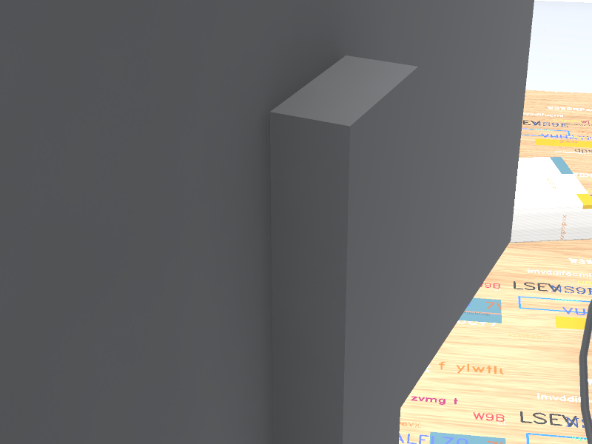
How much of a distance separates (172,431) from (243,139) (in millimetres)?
83

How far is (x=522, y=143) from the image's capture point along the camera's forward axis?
3.331 feet

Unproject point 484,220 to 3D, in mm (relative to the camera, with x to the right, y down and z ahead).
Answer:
(99, -1, 596)

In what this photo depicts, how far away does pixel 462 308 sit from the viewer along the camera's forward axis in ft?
1.935

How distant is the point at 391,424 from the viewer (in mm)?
416

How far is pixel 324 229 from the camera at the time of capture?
1.101ft

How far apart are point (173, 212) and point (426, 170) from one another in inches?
8.39

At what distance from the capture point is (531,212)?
83.7cm

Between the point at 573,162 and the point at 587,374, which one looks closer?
the point at 587,374

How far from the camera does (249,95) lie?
31.6cm

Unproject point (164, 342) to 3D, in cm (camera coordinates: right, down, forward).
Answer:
(-3.5, 3.2, 30.0)

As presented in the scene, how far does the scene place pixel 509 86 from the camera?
587 millimetres

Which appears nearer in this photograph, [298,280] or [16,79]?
[16,79]

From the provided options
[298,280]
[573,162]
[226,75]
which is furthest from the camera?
[573,162]

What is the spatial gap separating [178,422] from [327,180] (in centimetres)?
8.0

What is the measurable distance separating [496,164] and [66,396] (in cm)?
37.5

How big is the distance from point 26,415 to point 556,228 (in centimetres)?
64.9

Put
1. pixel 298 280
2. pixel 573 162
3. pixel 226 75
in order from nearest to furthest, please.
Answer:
pixel 226 75
pixel 298 280
pixel 573 162

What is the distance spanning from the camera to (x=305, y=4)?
338 millimetres

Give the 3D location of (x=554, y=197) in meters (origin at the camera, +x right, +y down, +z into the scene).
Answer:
(0.193, -0.018, 0.849)

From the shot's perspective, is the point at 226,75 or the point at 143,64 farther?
the point at 226,75

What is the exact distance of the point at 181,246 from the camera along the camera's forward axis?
11.72 inches

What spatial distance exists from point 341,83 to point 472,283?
0.900 feet
